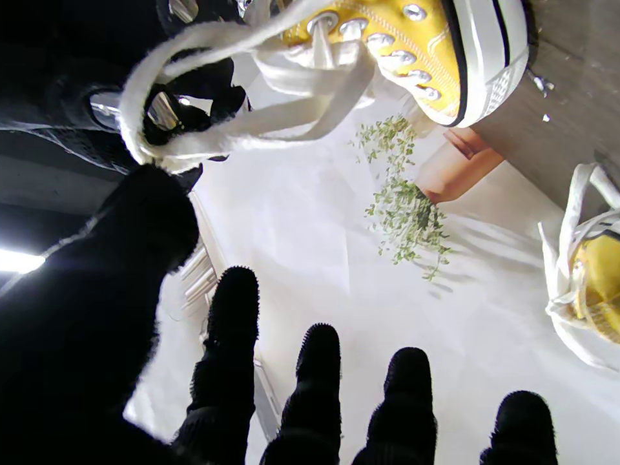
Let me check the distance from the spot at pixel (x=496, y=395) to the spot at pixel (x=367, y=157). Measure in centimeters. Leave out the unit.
40.5

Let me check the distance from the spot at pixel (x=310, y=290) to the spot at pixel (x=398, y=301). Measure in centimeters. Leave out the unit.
16.7

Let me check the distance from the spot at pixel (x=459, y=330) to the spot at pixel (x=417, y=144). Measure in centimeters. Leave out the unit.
29.0

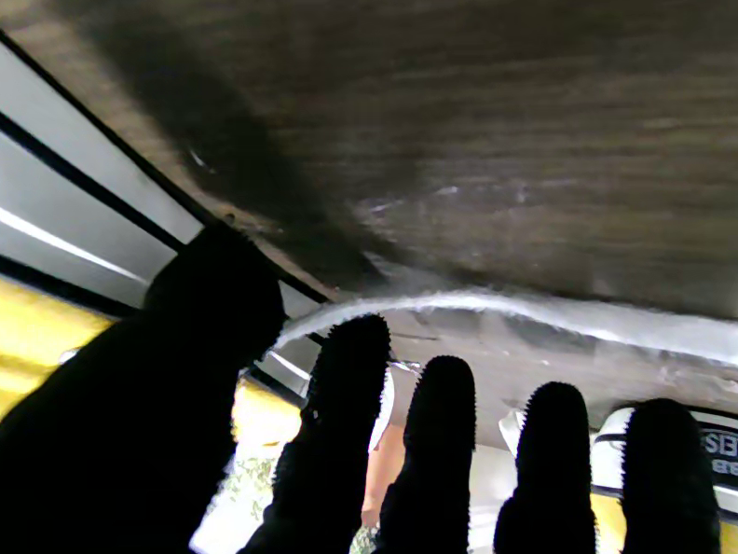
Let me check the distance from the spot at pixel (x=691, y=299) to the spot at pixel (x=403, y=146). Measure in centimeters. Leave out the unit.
6.3

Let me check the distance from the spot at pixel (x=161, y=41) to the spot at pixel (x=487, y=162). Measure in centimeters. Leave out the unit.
4.5

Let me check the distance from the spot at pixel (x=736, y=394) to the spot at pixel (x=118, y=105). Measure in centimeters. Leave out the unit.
17.3

